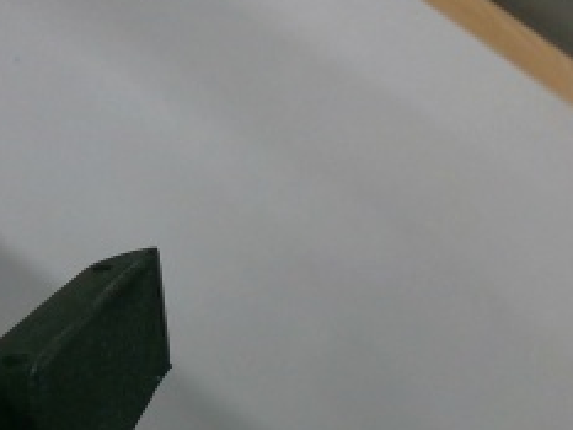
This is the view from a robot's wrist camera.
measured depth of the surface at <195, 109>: 10 in
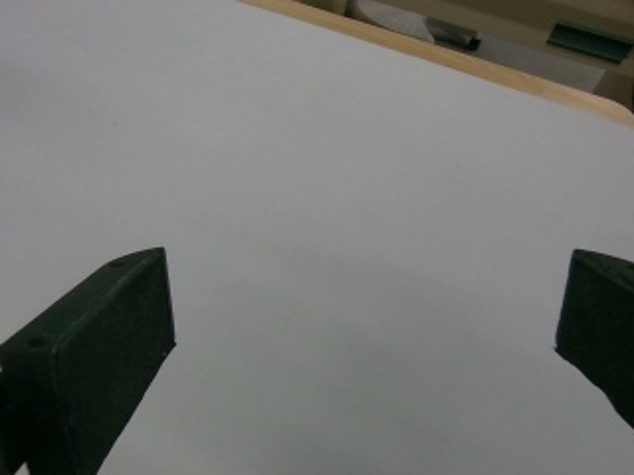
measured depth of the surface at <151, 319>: 3 in
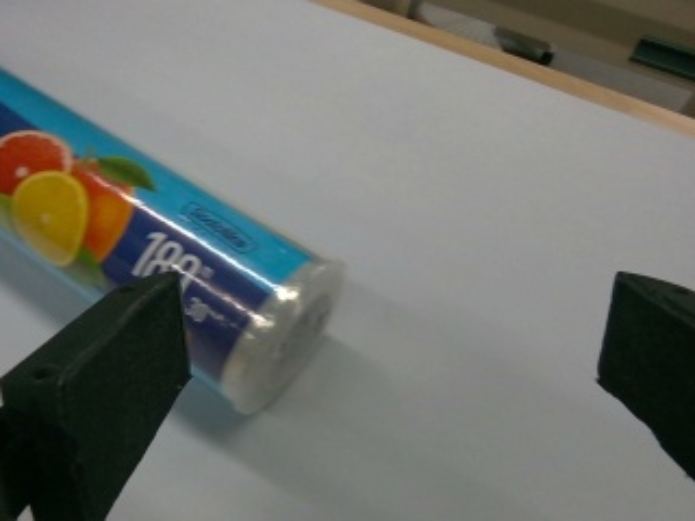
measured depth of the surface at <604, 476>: 7 in
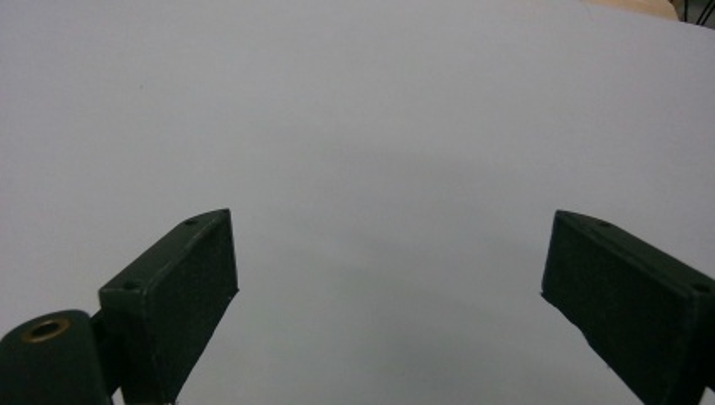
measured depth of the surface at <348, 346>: 5 in
